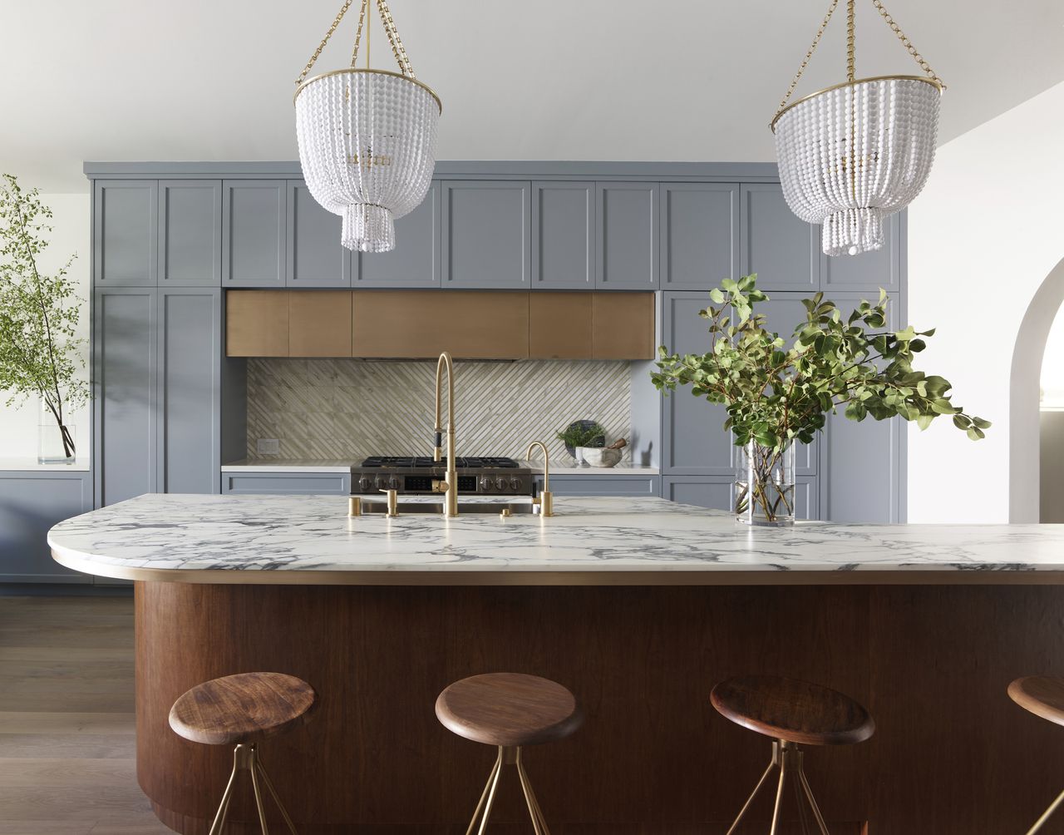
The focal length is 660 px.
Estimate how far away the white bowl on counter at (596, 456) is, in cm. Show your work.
Opposite edges: (575, 456), (622, 457)
Actual span ≈ 29.4 cm
Span in pixels = √((622 - 575)² + (457 - 456)²) = 47 px
Distance from the camera = focal length × actual span / span in pixels = 660 × 29.4 / 47 = 412.9 cm
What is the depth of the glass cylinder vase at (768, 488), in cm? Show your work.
Opposite edges: (754, 442), (755, 525)
Actual span ≈ 23.0 cm
Span in pixels = √((755 - 754)² + (525 - 442)²) = 83 px
Distance from the camera = focal length × actual span / span in pixels = 660 × 23.0 / 83 = 182.9 cm
